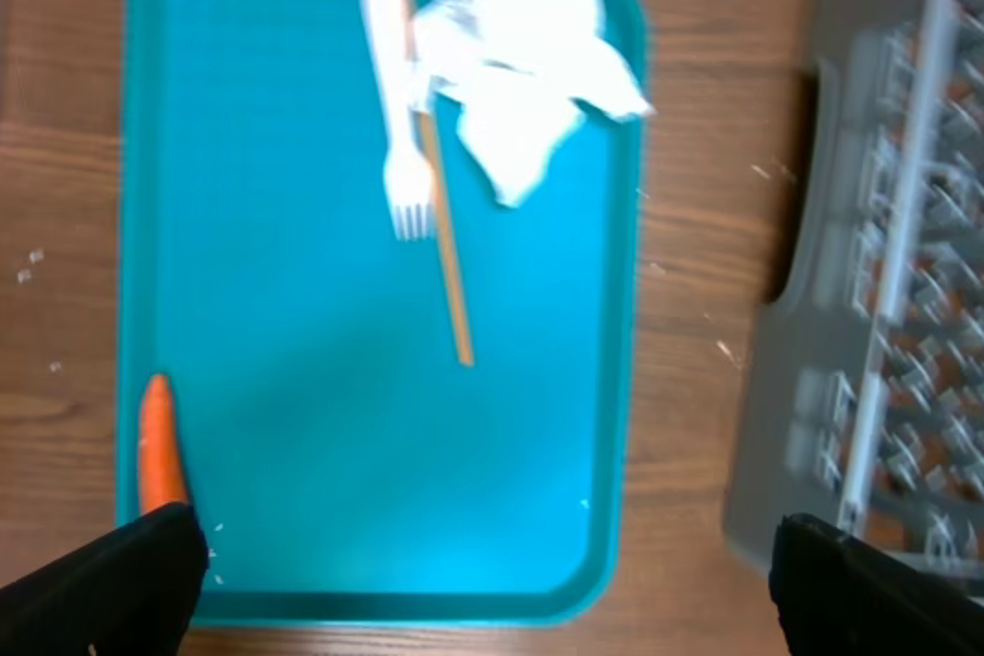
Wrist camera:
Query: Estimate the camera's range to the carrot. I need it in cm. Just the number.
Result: 34.5
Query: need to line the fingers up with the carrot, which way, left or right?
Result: left
